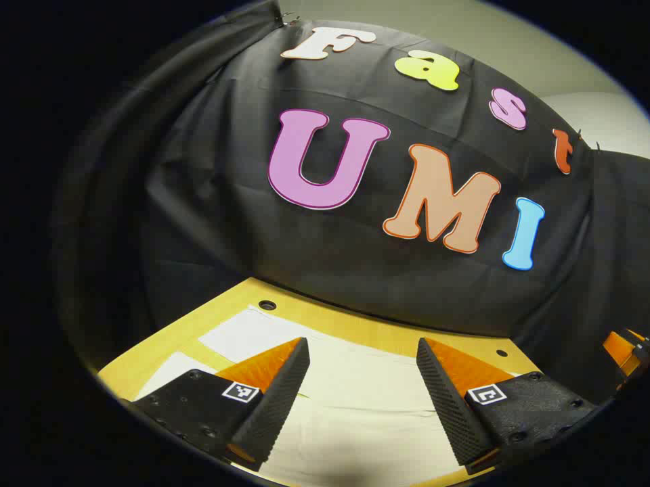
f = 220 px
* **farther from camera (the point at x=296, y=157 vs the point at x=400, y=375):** point at x=296, y=157
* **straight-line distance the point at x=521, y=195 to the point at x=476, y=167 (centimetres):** 19.8
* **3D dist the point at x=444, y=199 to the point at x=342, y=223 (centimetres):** 28.7
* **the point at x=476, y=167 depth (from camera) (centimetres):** 46.7
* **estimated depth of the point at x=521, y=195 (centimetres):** 44.9
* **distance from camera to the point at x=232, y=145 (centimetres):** 57.3
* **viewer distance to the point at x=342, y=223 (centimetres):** 57.1
